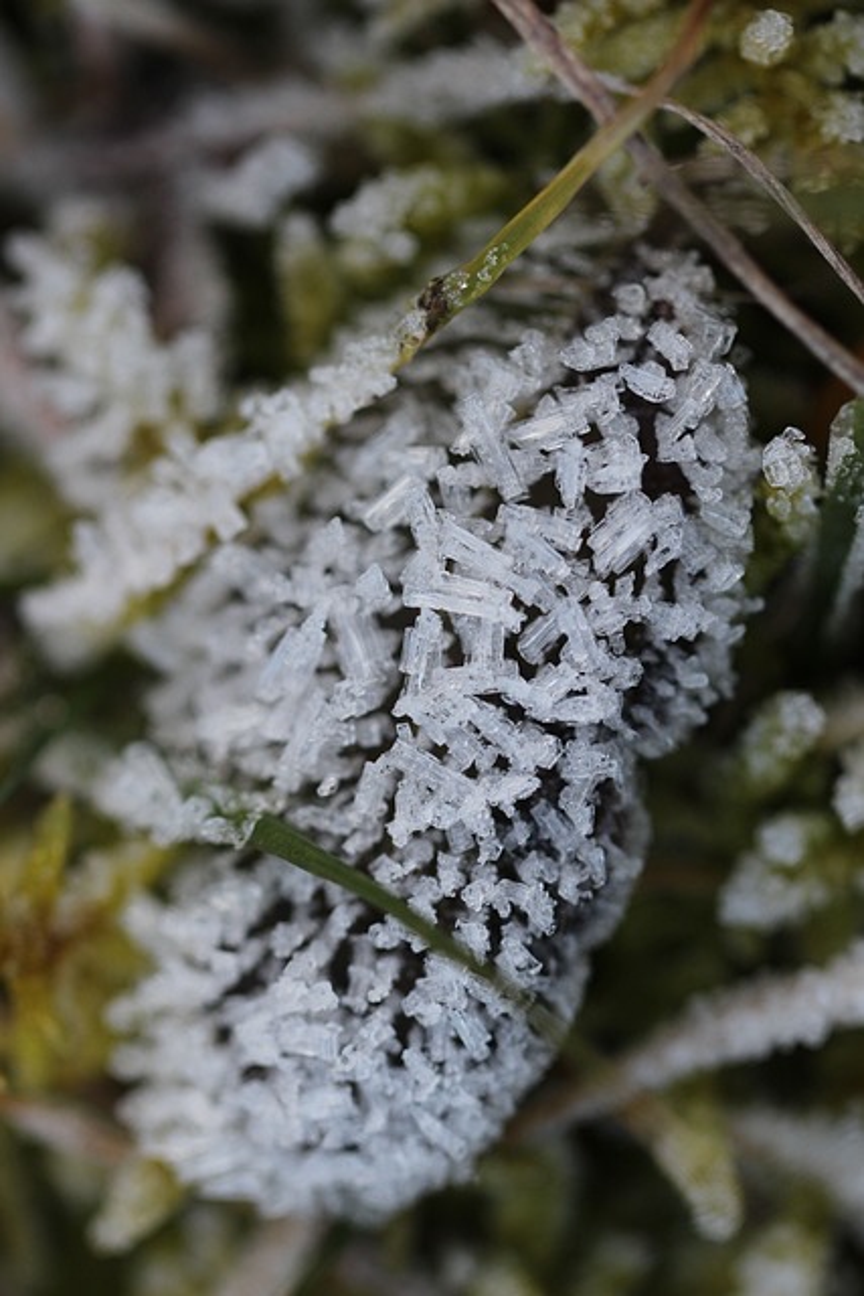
From the lens, the green leaf near x=395, y=908 is about 3 in away.
